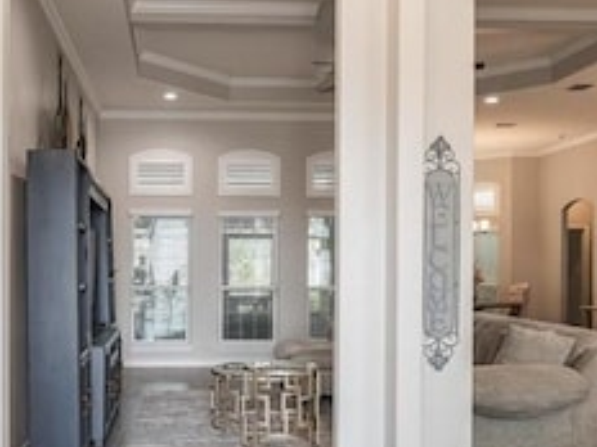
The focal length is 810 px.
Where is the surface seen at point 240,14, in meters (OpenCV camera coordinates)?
(-0.50, -1.67, 6.67)

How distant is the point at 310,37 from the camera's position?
7.35 metres

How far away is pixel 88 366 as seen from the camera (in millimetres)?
5459

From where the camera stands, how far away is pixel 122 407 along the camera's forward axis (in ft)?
23.4

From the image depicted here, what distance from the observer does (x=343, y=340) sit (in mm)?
3989

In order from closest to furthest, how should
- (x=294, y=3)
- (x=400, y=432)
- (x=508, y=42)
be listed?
1. (x=400, y=432)
2. (x=294, y=3)
3. (x=508, y=42)

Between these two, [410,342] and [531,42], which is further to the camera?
[531,42]

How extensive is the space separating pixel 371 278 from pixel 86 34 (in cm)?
391

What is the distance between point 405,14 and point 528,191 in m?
10.1

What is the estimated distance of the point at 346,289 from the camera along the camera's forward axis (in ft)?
13.1

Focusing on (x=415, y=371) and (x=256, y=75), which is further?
(x=256, y=75)

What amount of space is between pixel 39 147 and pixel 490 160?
9263 millimetres

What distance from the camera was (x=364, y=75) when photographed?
4131mm

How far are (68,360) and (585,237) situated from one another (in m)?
9.53

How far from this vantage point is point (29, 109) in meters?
5.29

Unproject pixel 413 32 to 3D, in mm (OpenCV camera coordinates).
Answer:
(500, -869, 3924)

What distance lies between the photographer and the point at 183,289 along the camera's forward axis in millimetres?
9915

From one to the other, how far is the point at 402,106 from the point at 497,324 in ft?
10.4

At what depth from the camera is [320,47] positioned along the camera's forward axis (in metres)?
7.69

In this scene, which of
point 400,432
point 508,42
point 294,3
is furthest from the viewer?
point 508,42

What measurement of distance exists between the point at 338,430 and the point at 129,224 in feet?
20.9

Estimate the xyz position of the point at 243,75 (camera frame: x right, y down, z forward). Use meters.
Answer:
(-0.65, -1.60, 9.03)
